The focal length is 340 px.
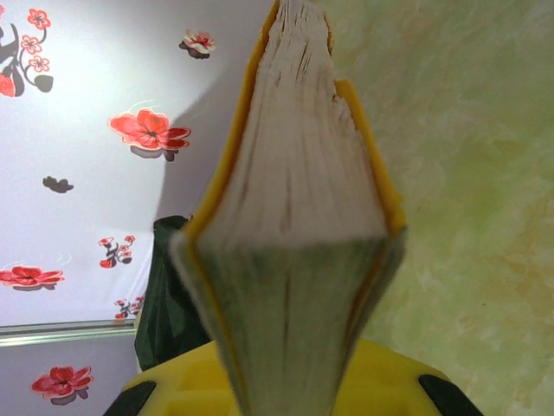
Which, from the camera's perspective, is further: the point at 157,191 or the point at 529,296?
the point at 157,191

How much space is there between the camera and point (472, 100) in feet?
0.798

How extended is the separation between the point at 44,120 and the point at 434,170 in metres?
0.491

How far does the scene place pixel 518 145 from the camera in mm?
216

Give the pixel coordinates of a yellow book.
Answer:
(293, 251)

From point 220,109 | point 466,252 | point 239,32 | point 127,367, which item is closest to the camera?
point 466,252

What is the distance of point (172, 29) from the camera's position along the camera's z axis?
422 mm

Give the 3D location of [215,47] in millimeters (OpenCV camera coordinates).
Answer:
(-87, -219, 455)

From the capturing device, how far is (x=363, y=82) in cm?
33.0

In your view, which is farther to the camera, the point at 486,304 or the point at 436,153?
the point at 436,153

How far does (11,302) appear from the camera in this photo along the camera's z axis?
0.705m

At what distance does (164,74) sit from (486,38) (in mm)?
383

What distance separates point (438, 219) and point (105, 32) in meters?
0.424

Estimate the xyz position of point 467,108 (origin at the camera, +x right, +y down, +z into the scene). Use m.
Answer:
(0.138, -0.073, 0.246)

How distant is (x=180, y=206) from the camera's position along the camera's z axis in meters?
0.655

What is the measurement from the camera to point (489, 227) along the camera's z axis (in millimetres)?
224

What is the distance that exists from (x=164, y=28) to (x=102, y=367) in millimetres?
794

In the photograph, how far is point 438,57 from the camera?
26.9cm
